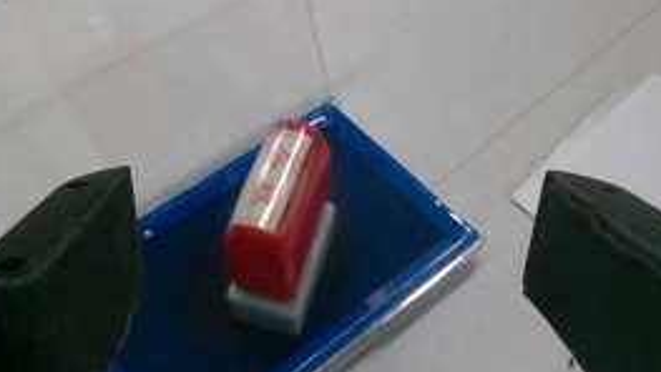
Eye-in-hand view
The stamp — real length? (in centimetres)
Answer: 6 centimetres
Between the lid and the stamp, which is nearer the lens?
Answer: the stamp
